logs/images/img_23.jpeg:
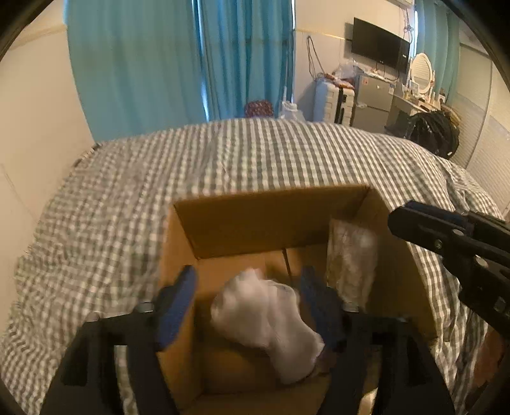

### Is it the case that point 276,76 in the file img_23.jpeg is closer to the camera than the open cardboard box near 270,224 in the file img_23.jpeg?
No

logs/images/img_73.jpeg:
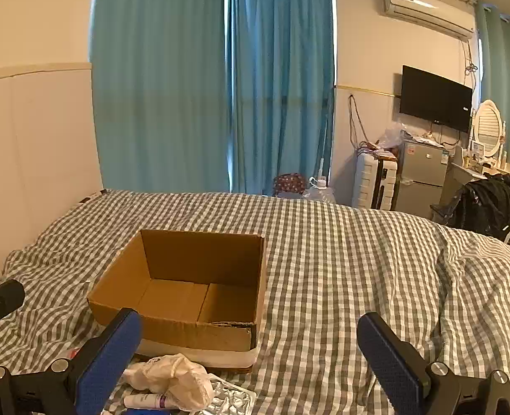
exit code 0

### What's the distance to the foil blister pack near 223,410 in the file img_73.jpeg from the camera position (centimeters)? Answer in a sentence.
The depth is 22cm.

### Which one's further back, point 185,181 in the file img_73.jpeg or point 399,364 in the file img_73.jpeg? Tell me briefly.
Point 185,181 in the file img_73.jpeg, I'd say.

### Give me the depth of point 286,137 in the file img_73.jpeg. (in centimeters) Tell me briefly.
229cm, roughly.

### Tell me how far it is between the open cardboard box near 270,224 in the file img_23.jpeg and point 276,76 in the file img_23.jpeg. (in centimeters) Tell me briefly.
~205cm

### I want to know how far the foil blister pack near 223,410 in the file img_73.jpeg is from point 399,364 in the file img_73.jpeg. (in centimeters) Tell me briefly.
Around 24cm.

